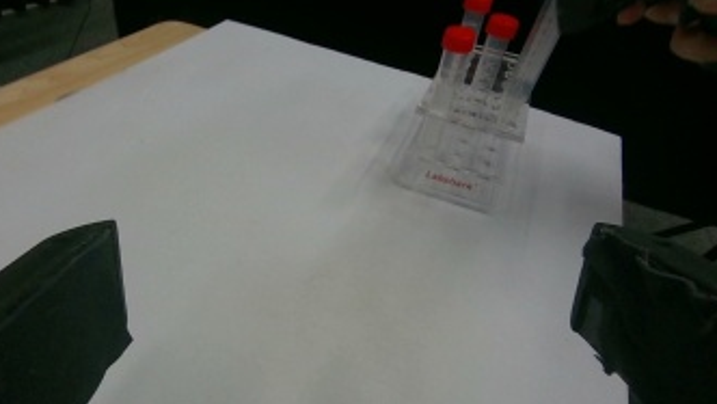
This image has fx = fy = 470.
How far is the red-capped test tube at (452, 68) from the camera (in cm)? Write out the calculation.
Actual size ≈ 6.2 cm
Endpoints: (442, 116), (461, 27)
Size in pixels = √((461 - 442)² + (116 - 27)²) = 91 px
Depth = focal length · actual size / size in pixels = 470 · 6.2 / 91 = 32.0 cm
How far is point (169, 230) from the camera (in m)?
0.330
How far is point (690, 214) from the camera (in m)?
1.190
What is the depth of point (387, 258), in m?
0.330
